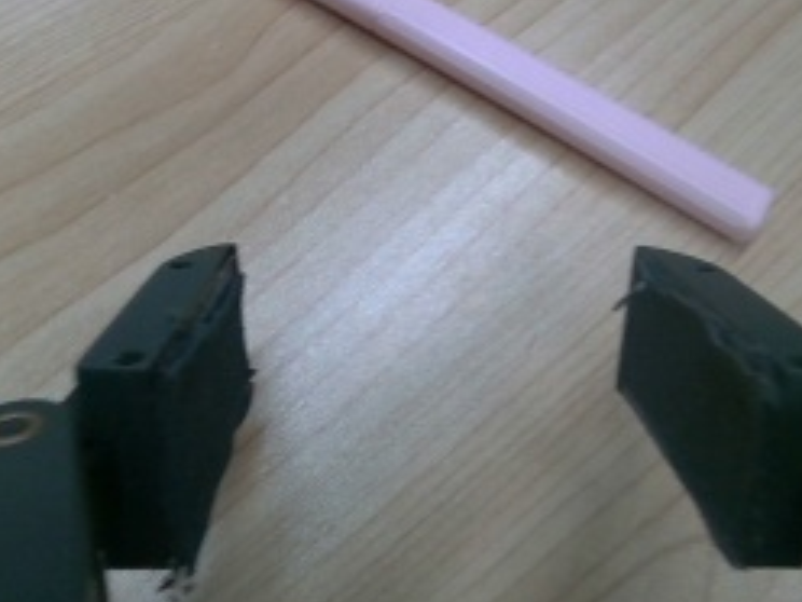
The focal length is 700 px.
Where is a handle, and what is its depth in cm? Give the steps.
Pixel: (515, 72)
Endpoints: (466, 85), (495, 34)
Size in the image = √((495 - 466)² + (85 - 34)²) = 59 px
Actual size ≈ 1.2 cm
Distance from the camera = focal length · actual size / size in the image = 700 · 1.2 / 59 = 14.2 cm
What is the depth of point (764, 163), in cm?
14.2
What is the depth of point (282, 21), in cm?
14.7
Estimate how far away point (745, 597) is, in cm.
10.9
